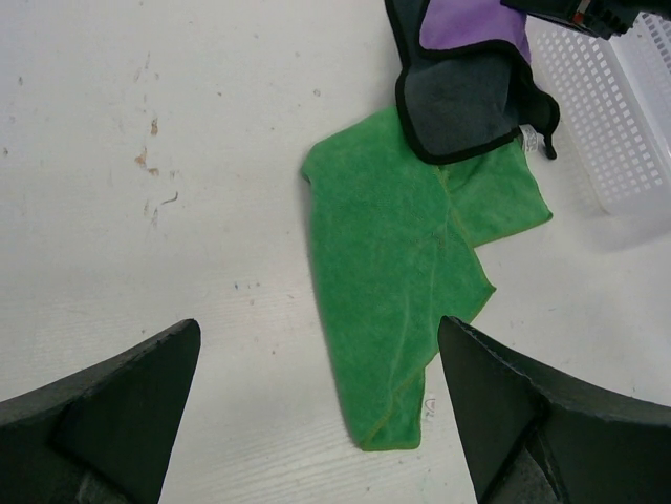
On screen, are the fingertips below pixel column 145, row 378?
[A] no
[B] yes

A

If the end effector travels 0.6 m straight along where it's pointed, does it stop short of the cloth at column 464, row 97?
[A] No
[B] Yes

A

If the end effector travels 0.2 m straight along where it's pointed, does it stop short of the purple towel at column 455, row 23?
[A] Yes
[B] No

A

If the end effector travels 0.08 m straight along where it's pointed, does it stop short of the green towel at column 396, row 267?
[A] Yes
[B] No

A

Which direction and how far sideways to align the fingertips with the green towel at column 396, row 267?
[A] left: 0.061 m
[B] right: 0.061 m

B

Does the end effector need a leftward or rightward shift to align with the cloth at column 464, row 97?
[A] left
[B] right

B

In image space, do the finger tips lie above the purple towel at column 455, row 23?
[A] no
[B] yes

A

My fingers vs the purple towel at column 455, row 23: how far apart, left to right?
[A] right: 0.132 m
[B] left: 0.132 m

A

